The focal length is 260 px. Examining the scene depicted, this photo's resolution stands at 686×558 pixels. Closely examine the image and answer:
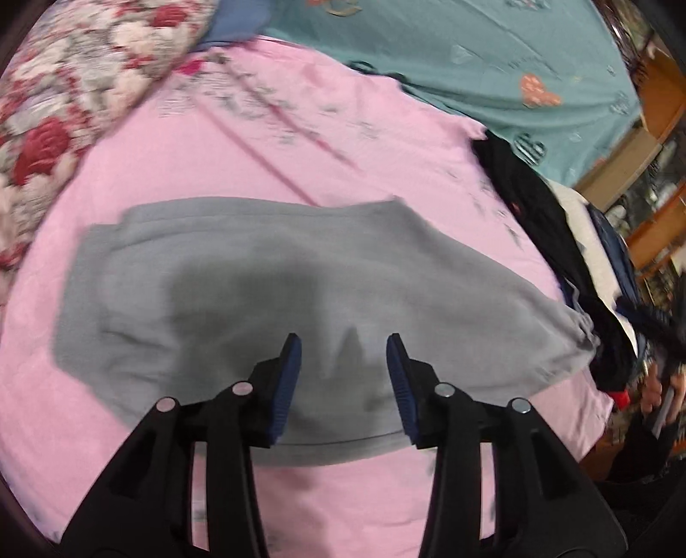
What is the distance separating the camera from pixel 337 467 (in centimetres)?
14.6

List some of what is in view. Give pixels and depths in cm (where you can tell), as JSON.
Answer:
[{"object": "teal sheet", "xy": [493, 56]}, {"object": "floral quilt", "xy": [64, 98]}, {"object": "pink bedsheet", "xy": [300, 171], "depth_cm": 28.0}, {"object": "grey pants", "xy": [274, 300], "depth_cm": 16.9}]

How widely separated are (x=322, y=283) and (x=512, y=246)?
1.357 feet

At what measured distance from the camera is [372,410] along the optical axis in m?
0.164

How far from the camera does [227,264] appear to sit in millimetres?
163

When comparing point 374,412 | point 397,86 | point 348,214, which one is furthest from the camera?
point 397,86

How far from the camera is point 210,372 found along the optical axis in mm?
137

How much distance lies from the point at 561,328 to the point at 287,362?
1.435 ft

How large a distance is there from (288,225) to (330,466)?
0.178 m

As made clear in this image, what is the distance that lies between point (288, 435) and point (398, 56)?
0.688 metres

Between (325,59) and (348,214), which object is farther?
(325,59)

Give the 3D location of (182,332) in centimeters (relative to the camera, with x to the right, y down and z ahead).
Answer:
(-10.0, 3.7, 14.0)

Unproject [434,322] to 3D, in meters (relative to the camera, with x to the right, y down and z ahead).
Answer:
(0.079, 0.042, 0.214)

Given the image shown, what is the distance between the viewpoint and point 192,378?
13.1cm

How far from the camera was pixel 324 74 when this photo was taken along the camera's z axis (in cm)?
38.2

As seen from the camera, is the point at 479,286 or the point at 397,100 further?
the point at 397,100

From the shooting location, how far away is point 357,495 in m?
0.136

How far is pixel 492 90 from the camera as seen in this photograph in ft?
1.545
